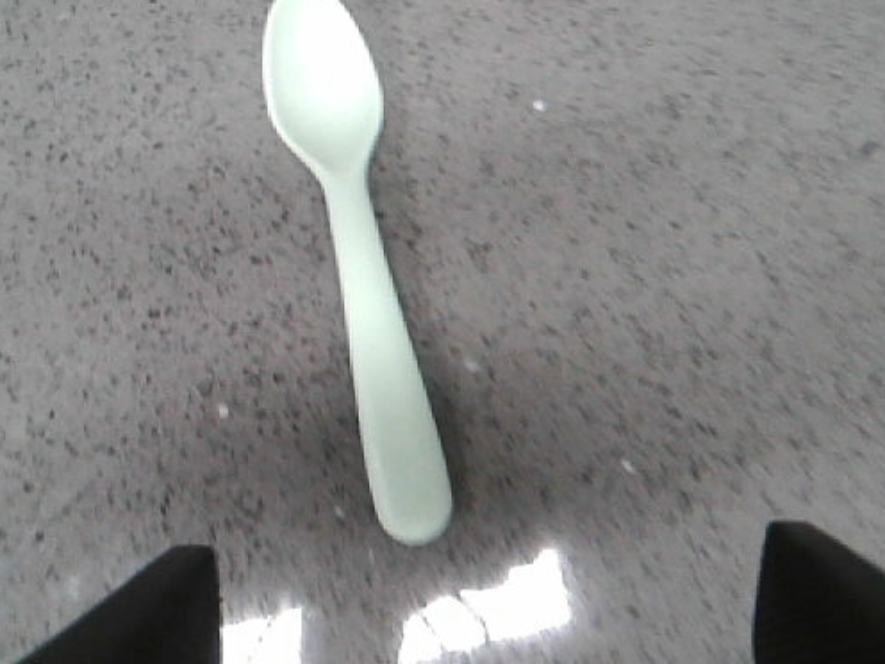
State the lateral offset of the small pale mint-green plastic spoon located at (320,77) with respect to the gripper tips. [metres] 0.045 m to the left
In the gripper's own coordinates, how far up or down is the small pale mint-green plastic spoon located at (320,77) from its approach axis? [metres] 0.056 m up
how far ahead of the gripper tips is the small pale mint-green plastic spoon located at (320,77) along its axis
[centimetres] 16.7 cm
